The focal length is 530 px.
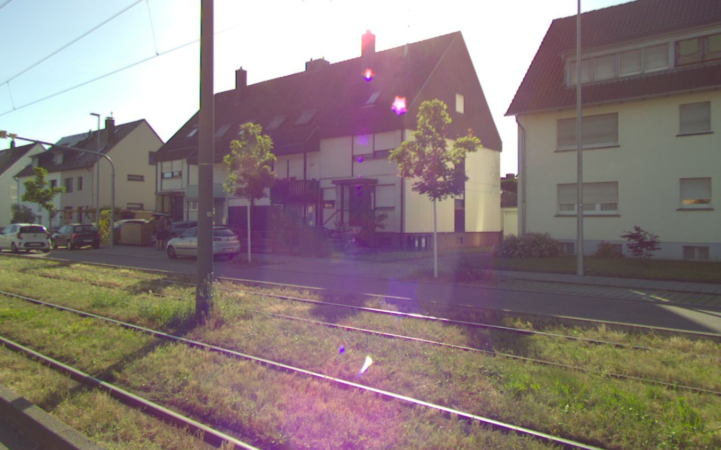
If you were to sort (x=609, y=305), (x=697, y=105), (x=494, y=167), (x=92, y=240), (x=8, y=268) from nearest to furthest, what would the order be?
(x=609, y=305) → (x=8, y=268) → (x=697, y=105) → (x=92, y=240) → (x=494, y=167)

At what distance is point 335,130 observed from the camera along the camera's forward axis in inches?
1177

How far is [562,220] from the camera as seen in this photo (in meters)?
22.1

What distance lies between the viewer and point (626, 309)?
367 inches

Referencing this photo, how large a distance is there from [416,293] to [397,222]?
52.8 ft

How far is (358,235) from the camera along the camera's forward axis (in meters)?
26.7

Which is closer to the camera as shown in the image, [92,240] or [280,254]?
[280,254]

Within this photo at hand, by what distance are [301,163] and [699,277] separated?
2238cm

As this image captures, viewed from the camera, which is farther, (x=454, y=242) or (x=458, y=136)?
(x=454, y=242)

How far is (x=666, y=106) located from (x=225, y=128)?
2786 cm

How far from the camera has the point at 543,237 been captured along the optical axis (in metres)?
20.4

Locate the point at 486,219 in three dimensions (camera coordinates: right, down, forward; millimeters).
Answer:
(8007, -378, 34109)

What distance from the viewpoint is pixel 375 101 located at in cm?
2943

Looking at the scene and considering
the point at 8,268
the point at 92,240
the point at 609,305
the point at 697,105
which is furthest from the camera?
the point at 92,240

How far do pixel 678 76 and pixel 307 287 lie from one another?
16125mm

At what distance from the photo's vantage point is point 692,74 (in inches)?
747

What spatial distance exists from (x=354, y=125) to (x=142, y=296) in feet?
65.5

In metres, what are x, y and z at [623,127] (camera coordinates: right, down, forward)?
(10.09, -3.65, 20.58)

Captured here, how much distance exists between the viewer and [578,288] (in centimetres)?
1263

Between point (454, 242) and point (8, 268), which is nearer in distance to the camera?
point (8, 268)

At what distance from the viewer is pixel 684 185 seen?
19394mm

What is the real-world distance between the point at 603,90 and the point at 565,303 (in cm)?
1362

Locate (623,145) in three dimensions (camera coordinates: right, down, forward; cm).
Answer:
(1010, -296, 2056)
